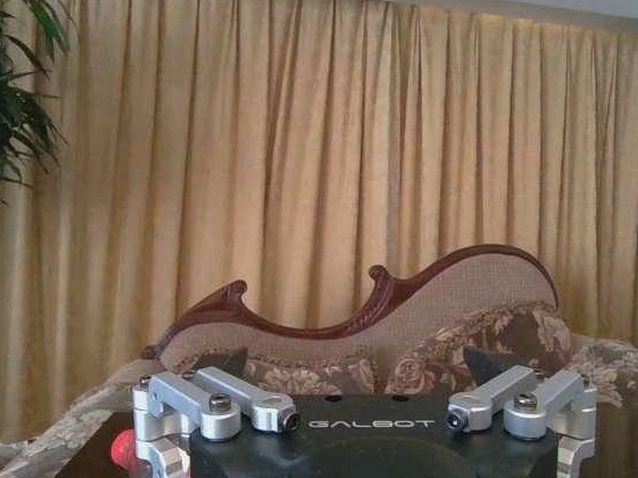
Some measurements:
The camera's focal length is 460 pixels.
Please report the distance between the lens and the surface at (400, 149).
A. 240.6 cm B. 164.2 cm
A.

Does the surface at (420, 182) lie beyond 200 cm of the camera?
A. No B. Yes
B.

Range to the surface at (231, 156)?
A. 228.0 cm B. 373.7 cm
A.

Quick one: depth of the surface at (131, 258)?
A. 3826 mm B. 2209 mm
B.

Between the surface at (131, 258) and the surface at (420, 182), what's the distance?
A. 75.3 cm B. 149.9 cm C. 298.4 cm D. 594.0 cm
B.

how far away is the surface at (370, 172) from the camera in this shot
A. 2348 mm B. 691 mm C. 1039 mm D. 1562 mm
A.

